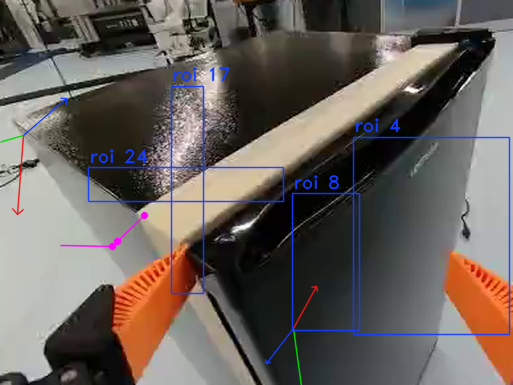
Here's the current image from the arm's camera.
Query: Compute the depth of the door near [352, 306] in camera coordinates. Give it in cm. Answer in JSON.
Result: {"result_cm": 28.5}
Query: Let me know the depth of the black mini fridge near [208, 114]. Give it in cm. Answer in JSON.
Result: {"result_cm": 33.2}
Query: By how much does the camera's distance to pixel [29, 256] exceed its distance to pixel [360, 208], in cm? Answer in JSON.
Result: {"result_cm": 136.9}
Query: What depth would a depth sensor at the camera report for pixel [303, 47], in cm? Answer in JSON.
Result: {"result_cm": 49.2}
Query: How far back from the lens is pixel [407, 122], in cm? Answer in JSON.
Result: {"result_cm": 26.9}
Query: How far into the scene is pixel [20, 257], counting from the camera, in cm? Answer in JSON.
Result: {"result_cm": 161.1}
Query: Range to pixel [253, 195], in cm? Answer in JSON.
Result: {"result_cm": 20.5}
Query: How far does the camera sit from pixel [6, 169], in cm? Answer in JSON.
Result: {"result_cm": 248.6}
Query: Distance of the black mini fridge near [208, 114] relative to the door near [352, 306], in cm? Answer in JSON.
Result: {"result_cm": 23.5}
